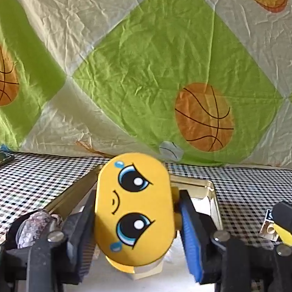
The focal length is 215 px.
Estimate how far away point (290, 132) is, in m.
0.491
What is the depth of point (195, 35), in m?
0.425
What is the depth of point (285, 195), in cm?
38.3
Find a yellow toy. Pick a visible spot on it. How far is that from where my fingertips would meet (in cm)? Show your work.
Where the fingertips would meet: at (138, 197), depth ≈ 13.1 cm
Yellow toy: at (134, 212), depth ≈ 9.6 cm
Ahead = object depth − fingertip depth = 9.6 − 13.1 = -3.5 cm
Right of the fingertips ≈ -0.2 cm
Down from the fingertips ≈ -0.2 cm
Straight-line distance = √(ahead² + right² + down²) = √((-3.5)² + (-0.2)² + (-0.2)²) = 3.5 cm
